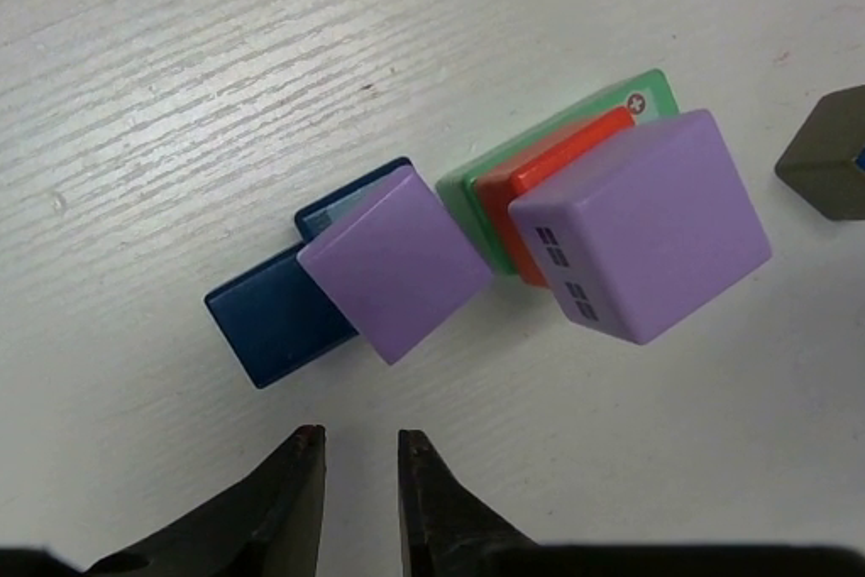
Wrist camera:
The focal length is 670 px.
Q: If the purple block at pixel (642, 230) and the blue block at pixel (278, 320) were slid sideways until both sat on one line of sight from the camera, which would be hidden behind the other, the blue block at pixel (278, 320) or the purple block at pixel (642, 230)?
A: The blue block.
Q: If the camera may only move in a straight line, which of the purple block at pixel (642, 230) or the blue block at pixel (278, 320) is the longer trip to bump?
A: The blue block.
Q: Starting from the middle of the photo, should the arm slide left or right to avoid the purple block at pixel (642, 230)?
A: Left.
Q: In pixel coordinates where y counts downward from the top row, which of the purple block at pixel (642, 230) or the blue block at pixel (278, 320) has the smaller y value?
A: The purple block.
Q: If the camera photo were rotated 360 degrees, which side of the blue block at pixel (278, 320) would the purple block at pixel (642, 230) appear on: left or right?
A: Right.
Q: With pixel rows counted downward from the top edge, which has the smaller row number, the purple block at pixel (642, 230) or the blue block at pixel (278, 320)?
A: The purple block.
